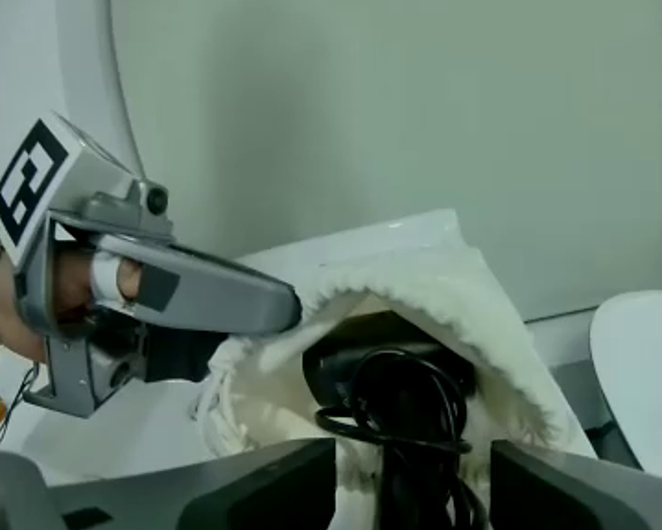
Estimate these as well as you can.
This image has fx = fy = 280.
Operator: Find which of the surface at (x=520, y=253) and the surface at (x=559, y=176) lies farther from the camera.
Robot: The surface at (x=520, y=253)
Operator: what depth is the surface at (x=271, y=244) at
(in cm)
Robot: 73 cm
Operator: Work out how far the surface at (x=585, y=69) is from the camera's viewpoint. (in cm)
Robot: 38 cm
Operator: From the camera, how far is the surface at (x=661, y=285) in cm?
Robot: 46 cm
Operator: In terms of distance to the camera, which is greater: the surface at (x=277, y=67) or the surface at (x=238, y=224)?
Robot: The surface at (x=238, y=224)
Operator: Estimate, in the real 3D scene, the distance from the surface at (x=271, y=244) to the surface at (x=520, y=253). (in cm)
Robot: 62 cm
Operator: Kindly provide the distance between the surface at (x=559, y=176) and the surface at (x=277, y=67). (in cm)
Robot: 66 cm
